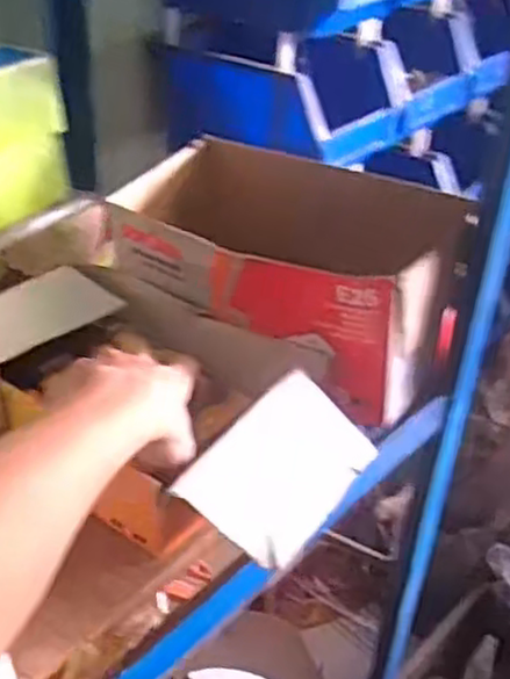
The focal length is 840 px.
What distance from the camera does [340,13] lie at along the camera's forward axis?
0.82 meters

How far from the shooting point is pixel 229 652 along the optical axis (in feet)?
3.44

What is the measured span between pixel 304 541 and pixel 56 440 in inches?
8.80

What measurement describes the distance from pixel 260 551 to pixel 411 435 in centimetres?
21.3

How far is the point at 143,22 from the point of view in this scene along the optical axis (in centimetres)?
96.4

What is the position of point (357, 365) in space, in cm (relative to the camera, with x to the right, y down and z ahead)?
(7.3, 1.9, 61.4)

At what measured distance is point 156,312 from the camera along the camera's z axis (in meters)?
0.67

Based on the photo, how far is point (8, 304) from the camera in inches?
26.62

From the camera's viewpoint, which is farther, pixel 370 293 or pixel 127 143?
pixel 127 143

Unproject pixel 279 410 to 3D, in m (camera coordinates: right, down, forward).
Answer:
(0.016, 0.047, 0.555)

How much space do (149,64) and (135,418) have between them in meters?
0.68

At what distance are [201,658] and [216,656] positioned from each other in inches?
0.81

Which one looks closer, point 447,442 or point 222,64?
point 447,442

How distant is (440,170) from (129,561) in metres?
0.75

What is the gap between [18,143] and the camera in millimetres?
771

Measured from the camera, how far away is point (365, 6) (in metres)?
0.85

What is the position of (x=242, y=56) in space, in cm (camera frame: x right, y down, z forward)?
(-1.5, -29.0, 90.7)

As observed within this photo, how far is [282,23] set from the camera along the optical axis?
33.77 inches

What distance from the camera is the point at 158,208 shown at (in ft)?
2.45

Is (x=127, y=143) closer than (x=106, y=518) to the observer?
No

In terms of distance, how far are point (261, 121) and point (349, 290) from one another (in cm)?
38.5

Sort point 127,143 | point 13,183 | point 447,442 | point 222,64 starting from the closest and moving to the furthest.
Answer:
1. point 447,442
2. point 13,183
3. point 222,64
4. point 127,143

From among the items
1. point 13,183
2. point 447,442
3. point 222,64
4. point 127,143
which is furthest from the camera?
point 127,143
